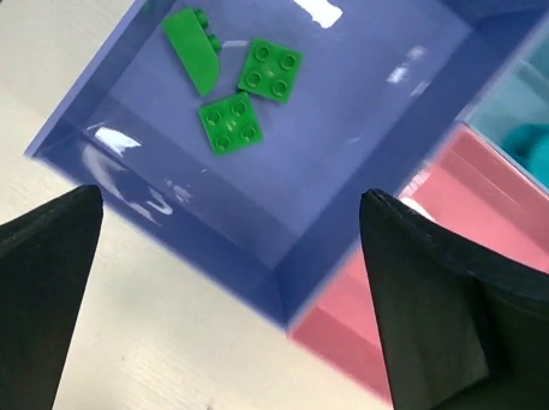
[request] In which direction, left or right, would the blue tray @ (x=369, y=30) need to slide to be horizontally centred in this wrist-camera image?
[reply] left
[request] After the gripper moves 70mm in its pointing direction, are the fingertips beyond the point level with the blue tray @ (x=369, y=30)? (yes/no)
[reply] no
